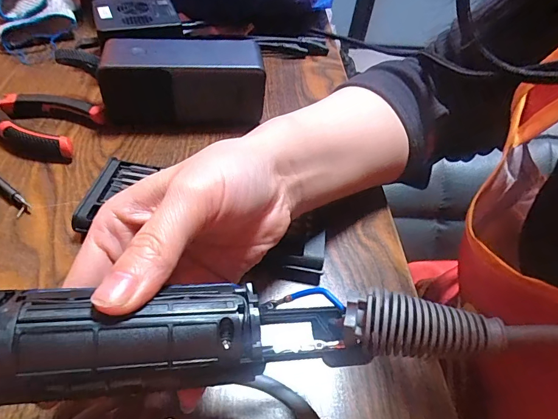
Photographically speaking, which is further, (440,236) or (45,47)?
(440,236)

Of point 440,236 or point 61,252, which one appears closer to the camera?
point 61,252

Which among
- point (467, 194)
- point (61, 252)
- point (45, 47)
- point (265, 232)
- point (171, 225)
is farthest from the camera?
point (467, 194)

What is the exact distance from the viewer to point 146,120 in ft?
1.028

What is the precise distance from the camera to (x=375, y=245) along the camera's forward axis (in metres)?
0.265

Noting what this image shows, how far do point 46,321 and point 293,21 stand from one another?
422mm

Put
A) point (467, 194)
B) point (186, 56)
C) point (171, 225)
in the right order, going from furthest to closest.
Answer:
1. point (467, 194)
2. point (186, 56)
3. point (171, 225)

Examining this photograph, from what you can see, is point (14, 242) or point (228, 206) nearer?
point (228, 206)

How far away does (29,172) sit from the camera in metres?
0.268

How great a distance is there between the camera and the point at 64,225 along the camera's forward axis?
242 mm

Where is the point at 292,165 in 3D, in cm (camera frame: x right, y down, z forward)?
(0.6, -2.2, 19.4)

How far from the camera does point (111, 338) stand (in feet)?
0.383

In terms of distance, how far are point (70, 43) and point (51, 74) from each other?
0.214 feet

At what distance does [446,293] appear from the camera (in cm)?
40.1

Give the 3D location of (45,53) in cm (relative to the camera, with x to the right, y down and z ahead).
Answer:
(-23.8, -15.9, 37.5)

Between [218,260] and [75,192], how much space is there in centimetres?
14.6

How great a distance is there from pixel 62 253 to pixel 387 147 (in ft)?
0.704

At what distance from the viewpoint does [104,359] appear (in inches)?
4.53

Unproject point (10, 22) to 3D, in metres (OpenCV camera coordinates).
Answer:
(-0.270, -0.188, 0.367)

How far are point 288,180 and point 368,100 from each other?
10.7 centimetres

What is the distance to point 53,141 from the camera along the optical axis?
272mm

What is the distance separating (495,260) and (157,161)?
229 millimetres

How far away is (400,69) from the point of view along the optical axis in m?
0.286
